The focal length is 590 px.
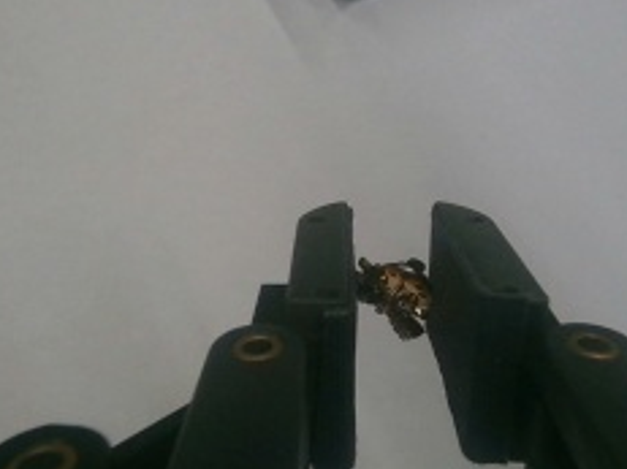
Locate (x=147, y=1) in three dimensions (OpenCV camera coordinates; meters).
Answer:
(-0.070, -0.099, 0.248)

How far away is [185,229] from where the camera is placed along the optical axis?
21.7 cm

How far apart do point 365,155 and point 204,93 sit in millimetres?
69

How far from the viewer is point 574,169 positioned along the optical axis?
227 mm

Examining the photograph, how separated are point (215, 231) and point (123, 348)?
0.051 meters

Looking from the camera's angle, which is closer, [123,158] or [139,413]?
[139,413]

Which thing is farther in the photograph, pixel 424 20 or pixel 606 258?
pixel 424 20

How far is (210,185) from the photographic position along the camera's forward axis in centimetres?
22.2

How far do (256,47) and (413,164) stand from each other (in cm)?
8.1

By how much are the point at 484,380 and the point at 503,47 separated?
0.203 meters

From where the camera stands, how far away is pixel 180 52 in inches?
9.47

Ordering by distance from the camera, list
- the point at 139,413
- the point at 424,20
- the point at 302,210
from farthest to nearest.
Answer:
the point at 424,20, the point at 302,210, the point at 139,413

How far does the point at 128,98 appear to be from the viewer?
0.233 m

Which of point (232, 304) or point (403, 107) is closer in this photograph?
point (232, 304)

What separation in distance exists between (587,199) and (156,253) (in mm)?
163

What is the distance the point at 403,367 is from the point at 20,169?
15.8 centimetres

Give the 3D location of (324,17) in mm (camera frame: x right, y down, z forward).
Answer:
(5, -92, 247)

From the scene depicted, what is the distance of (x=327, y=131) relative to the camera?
0.230 meters

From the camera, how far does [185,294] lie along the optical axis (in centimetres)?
20.9

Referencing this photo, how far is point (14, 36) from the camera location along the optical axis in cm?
24.1

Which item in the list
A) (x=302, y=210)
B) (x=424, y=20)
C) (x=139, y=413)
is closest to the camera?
(x=139, y=413)

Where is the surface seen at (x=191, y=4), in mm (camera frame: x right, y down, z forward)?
(-52, -98, 248)

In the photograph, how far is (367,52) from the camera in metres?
0.242
